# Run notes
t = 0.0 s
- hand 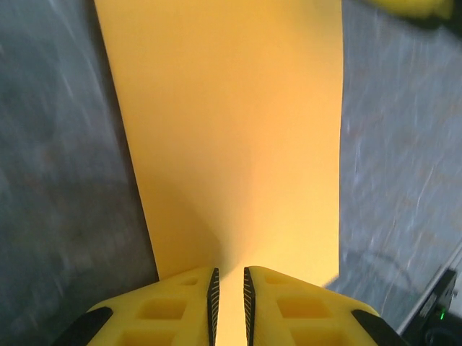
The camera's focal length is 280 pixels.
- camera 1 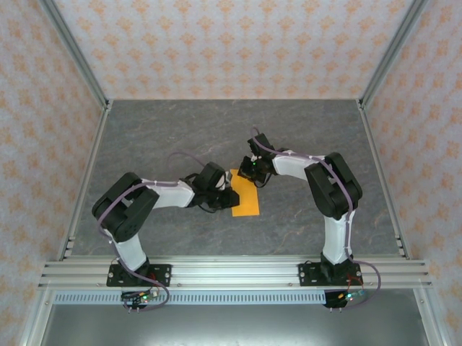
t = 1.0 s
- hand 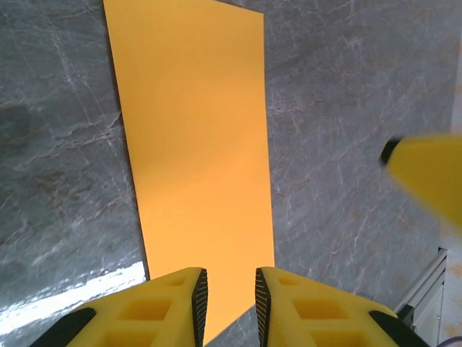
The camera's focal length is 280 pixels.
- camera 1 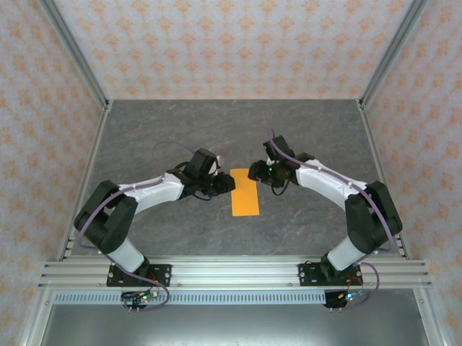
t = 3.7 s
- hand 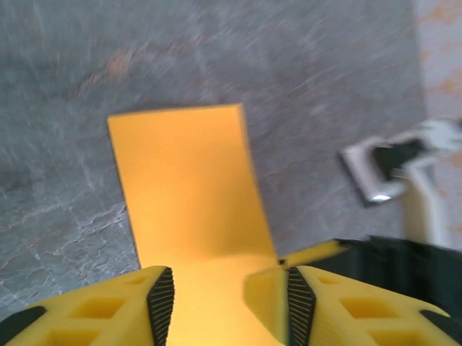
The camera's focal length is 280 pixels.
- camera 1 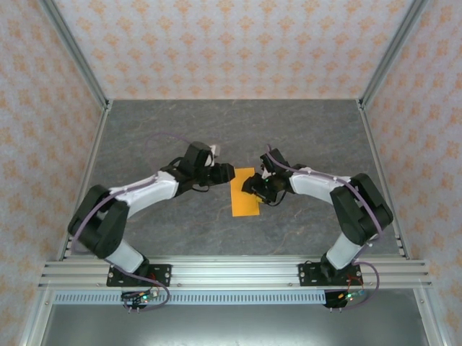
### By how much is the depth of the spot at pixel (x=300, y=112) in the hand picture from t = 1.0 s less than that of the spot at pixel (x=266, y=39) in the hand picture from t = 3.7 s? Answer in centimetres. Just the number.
4.5

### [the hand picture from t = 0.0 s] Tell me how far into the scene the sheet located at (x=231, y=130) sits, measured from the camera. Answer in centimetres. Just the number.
8.6

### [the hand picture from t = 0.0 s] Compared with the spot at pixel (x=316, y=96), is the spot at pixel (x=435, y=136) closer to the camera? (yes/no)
No.

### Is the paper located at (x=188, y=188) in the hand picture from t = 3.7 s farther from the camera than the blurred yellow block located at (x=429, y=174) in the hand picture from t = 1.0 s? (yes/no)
Yes.

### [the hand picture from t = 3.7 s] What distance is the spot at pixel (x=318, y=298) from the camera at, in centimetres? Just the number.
7.1

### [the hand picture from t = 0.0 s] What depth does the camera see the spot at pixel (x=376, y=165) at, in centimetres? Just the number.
16.2

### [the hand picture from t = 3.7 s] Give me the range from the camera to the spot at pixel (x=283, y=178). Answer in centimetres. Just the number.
25.7

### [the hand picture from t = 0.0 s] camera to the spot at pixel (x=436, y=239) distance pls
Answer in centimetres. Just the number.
30.4

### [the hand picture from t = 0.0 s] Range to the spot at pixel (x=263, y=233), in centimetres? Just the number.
10.7

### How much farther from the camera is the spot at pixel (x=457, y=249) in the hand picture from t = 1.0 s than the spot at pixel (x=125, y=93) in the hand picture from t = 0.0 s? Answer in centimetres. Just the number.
49.0

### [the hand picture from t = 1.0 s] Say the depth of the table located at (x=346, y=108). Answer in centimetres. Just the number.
25.1

